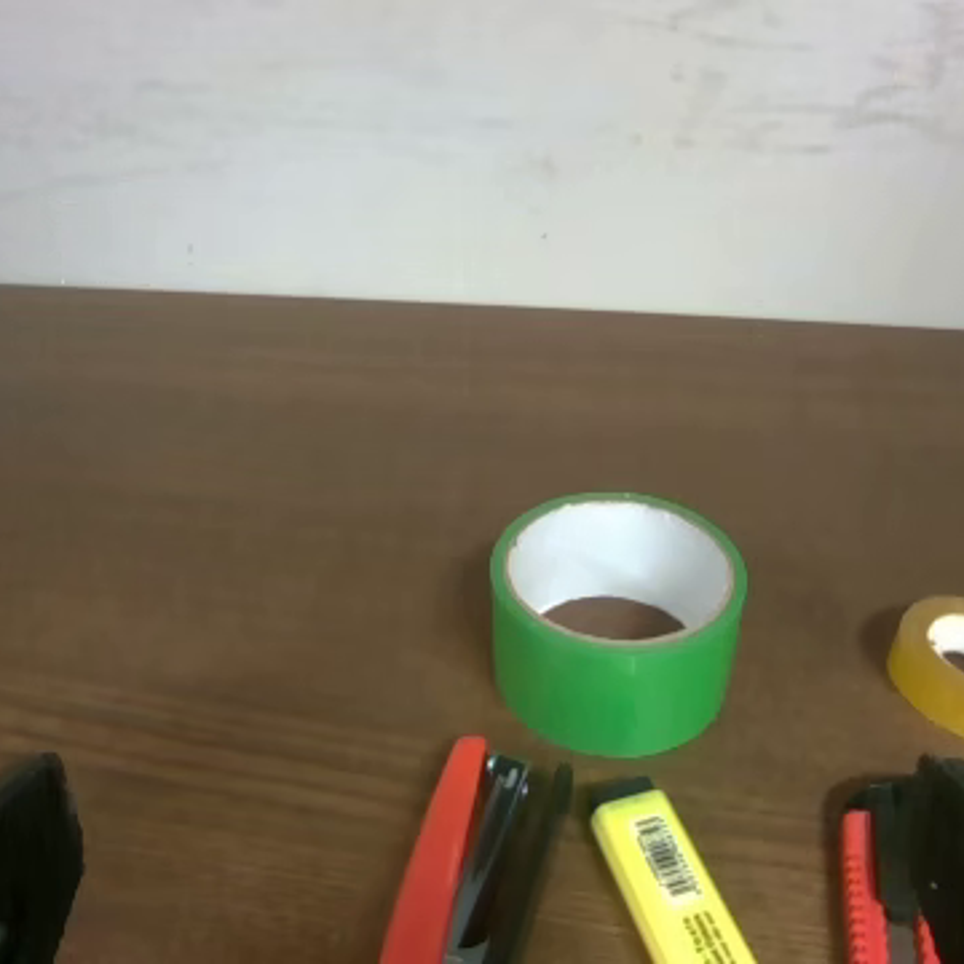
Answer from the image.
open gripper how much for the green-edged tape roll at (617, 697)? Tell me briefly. roughly 0.080m
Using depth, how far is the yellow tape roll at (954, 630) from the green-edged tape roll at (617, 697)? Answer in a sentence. It's about 0.141m.
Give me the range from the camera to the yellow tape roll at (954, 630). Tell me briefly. Estimated at 0.324m.
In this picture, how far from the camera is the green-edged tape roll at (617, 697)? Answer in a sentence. The camera is 0.280m from the green-edged tape roll at (617, 697).
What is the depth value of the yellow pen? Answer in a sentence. It's roughly 0.245m from the lens.
